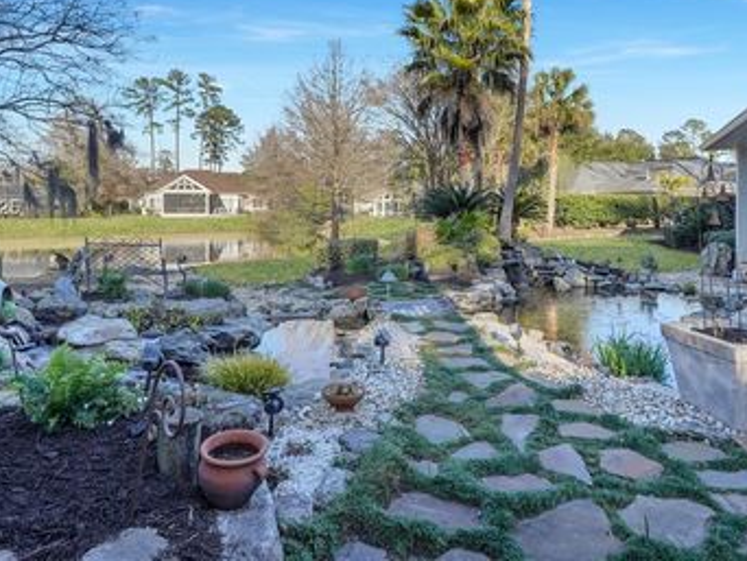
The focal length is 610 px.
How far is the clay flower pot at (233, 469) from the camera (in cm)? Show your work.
Opposite edges: (232, 428), (232, 510)
True span ≈ 29.8 cm
Apparent span = 510 − 428 = 82 px
Distance from the camera = focal length × true span / apparent span = 610 × 29.8 / 82 = 221.7 cm
